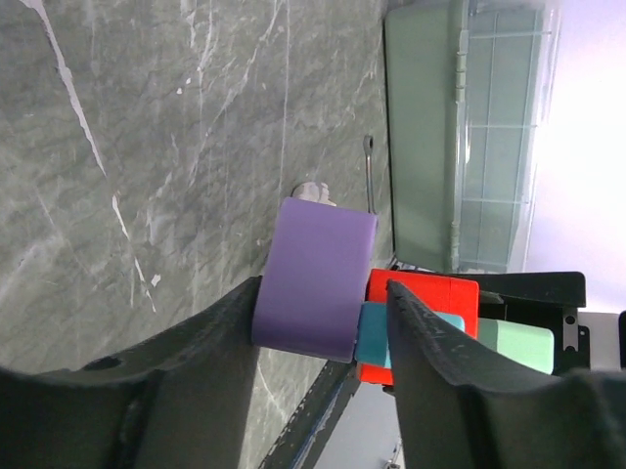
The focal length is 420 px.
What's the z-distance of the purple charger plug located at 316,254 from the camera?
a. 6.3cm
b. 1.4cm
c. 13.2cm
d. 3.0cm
c.
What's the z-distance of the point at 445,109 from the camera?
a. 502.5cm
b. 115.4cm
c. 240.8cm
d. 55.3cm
d.
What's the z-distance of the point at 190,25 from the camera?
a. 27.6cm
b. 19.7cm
a.
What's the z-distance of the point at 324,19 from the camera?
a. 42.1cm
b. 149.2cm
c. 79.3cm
a.
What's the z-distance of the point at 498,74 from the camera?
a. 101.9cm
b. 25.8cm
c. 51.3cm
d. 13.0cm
c.
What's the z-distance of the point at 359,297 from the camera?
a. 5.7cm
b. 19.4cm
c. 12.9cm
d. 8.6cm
c.
